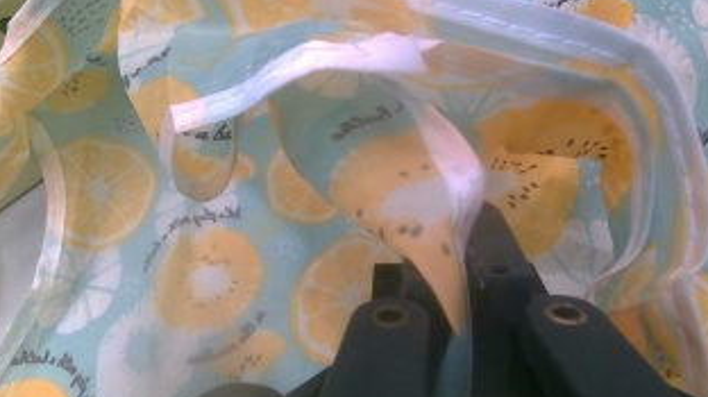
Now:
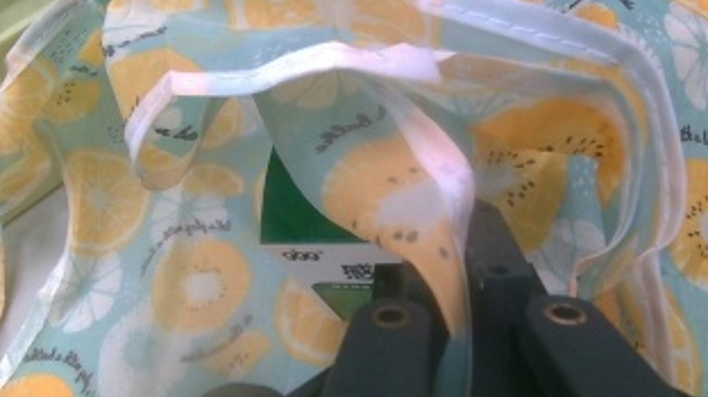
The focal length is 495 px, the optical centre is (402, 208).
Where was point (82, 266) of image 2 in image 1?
[79, 261]
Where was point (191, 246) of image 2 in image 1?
[199, 237]
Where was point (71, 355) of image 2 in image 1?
[66, 357]
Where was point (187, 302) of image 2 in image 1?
[194, 298]
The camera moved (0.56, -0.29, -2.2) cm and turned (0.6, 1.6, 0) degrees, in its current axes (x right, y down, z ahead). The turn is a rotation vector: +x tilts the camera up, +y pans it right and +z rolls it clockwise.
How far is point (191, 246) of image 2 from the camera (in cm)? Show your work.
Same point in image 1: (199, 237)
Lens distortion: small
Without the rotation = (199, 237) rotated by (-0.6, -1.6, 0) degrees = (183, 243)
Shift in x = 183 - 191 = -8 px, too small to triangulate
Estimated depth ≈ 22.6 cm
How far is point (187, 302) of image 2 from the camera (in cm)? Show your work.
Same point in image 1: (194, 298)
Lens distortion: small
Without the rotation = (194, 298) rotated by (-0.6, -1.6, 0) degrees = (177, 305)
Shift in x = 177 - 187 = -10 px
Pixels from centre = 177 - 402 = -225 px
Depth = (focal length · move right - pixels from centre · move ahead) / shift = (495 · 0.56 - (-225) · (-2.2)) / (-10) = (277.2 - 495) / (-10) = -217.8 / (-10) = 21.8 cm
